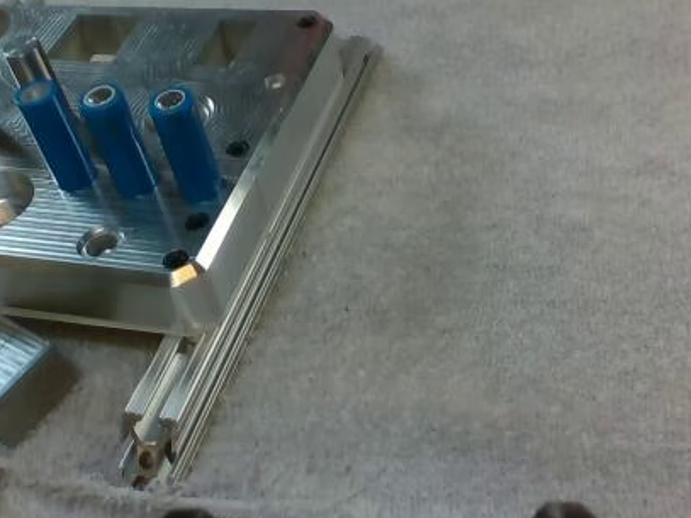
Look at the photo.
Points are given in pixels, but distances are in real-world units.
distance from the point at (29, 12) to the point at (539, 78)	11 inches
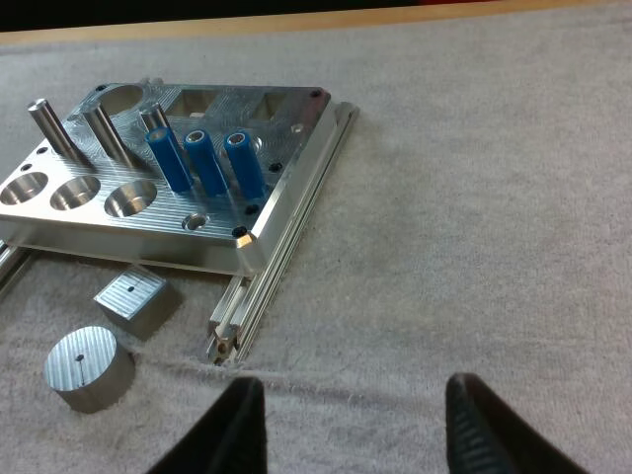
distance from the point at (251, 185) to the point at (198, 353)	5 inches
